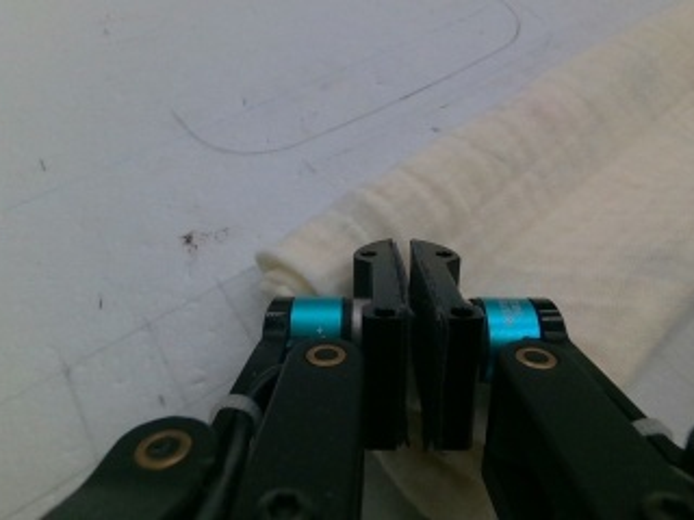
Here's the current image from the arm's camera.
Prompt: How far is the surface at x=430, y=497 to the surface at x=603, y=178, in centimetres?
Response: 10.3 cm.

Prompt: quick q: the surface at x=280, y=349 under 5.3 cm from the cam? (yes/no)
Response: No.

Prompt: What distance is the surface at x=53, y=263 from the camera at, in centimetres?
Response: 12.7 cm.

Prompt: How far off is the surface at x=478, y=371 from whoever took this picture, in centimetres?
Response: 7.7 cm.

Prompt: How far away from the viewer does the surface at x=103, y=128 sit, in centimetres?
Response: 15.6 cm.

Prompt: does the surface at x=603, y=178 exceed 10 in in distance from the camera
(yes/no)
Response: No.

